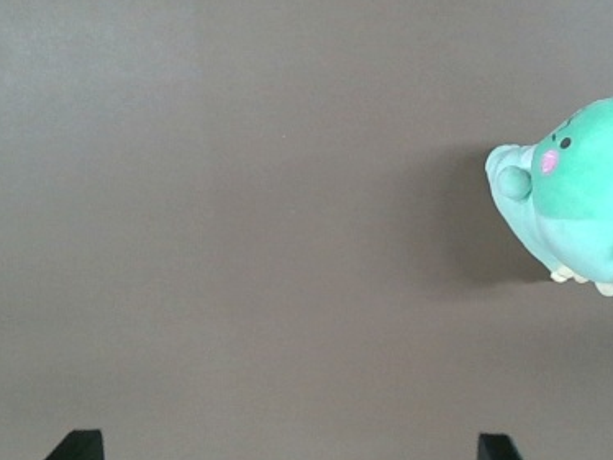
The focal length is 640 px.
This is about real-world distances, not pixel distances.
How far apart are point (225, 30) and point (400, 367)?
0.354 meters

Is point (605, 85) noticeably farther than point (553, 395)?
No

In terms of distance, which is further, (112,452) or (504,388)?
(112,452)

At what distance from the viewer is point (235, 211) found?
598mm

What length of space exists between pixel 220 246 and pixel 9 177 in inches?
8.31

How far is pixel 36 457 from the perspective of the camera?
0.658m

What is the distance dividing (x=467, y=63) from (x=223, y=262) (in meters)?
0.290

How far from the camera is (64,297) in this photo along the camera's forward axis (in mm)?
627

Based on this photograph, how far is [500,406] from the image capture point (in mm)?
606

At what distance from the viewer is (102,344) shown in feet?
2.072

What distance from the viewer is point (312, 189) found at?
0.587 m

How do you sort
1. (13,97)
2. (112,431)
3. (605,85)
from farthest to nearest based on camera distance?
(112,431), (13,97), (605,85)

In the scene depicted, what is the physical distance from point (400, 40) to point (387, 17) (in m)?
0.023

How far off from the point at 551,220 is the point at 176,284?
1.154 ft

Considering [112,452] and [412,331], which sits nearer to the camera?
[412,331]

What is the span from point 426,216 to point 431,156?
5.6 centimetres

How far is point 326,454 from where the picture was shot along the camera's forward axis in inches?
24.80

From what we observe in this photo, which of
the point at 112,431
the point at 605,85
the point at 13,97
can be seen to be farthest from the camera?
the point at 112,431

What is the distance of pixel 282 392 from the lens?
0.623 metres

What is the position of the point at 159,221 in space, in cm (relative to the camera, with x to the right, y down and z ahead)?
(-13.8, -0.8, 60.6)

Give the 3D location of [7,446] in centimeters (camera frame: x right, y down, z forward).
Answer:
(-30.3, 22.0, 65.9)

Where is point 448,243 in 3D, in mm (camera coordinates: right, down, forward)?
(132, 12, 584)

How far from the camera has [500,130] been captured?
56.3 centimetres
